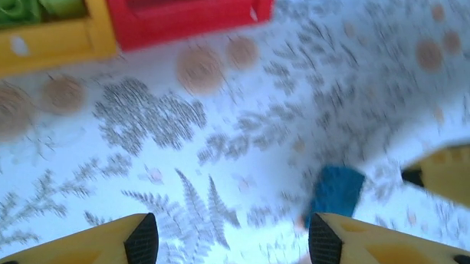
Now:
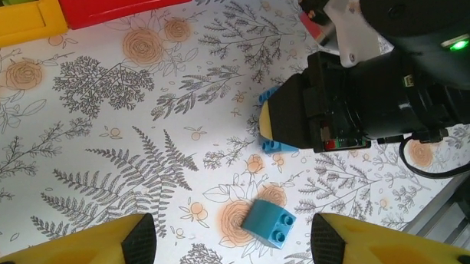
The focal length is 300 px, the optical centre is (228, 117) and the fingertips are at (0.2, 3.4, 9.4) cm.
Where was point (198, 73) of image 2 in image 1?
[257, 110]
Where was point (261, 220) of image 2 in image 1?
out of view
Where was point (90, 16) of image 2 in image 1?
[144, 38]
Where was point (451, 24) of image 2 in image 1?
out of view
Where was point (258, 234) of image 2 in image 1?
out of view
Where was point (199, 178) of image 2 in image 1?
[240, 236]
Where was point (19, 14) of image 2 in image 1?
[64, 36]
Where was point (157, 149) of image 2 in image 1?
[199, 198]
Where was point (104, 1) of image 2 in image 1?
[164, 23]
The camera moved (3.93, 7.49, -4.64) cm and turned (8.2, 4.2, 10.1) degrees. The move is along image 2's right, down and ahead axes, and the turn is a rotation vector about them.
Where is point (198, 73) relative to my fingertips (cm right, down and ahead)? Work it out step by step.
Match in image 1: (257, 110)
Lens distortion: small
With the camera's turn undone = (257, 110) rotated by (-8.2, -4.2, -10.1) degrees = (237, 150)
Shift in y = 150 - 73 = 77 px
Pixels from centre = 150 - 117 = 33 px
Depth = (focal length * move down - pixels from centre * move ahead) / shift = (300 * 7.49 - 33 * (-4.64)) / 77 = (2247 - (-153.12)) / 77 = 2400.12 / 77 = 31.2 cm
Right of the camera = (x - centre x) * depth / focal length = (198 - 228) * 31.2 / 300 = -3.1 cm
Down from the camera = (y - centre y) * depth / focal length = (73 - 117) * 31.2 / 300 = -4.6 cm
Offset = (right, down, depth) - fingertips = (-3.1, -4.6, 31.2) - (0.2, 3.4, 9.4) = (-3.3, -8.0, 21.8) cm
Between the fingers? no
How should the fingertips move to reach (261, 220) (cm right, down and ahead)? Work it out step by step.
Match in image 1: out of view, so can't triangulate
Depth ~ 26.7 cm
Right of the camera = (x - centre x) * depth / focal length = (261 - 228) * 26.7 / 300 = 2.9 cm
Down from the camera = (y - centre y) * depth / focal length = (220 - 117) * 26.7 / 300 = 9.2 cm
Offset = (right, down, depth) - fingertips = (2.9, 9.2, 26.7) - (0.2, 3.4, 9.4) = (2.7, 5.8, 17.3) cm
Between the fingers? no
